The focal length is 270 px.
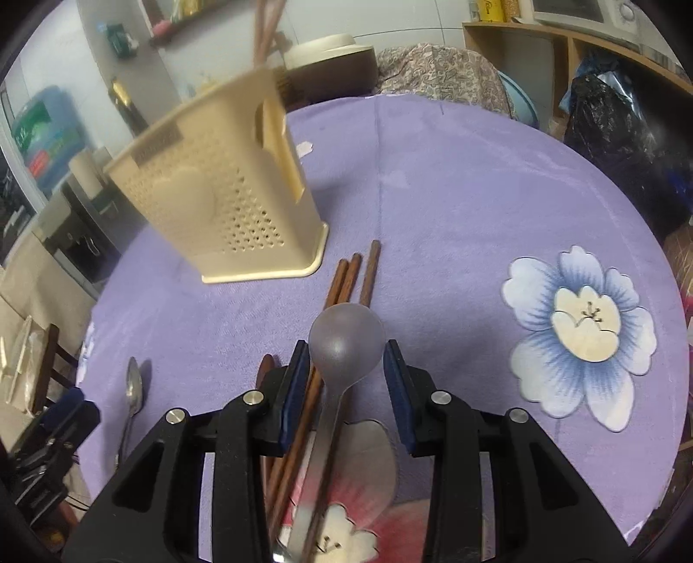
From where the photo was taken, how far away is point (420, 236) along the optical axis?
0.670 ft

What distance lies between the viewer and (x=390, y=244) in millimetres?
207

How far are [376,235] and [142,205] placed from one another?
197 millimetres

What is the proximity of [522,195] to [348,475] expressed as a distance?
0.26 meters

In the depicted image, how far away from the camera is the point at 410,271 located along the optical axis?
0.613 ft

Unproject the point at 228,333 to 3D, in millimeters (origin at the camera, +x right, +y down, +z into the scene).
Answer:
(-95, 43, 196)

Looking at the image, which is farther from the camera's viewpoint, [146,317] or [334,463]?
[146,317]

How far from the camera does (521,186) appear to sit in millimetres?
207

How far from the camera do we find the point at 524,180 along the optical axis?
0.692 feet

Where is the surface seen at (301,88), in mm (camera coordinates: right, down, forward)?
(-118, -504, 561)

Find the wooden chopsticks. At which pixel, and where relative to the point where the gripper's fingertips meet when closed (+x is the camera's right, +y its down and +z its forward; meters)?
[351,282], offset (0.002, -0.035, 0.059)

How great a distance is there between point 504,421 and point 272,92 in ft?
0.67

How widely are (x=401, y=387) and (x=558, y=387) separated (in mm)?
109

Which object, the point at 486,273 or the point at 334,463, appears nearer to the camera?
the point at 334,463

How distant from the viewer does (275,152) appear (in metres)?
0.15

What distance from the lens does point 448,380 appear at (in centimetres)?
13.5

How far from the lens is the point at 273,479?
0.383ft

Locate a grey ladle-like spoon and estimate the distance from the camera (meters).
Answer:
[347, 342], 0.118 meters

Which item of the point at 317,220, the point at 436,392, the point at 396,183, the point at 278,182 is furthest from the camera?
the point at 396,183
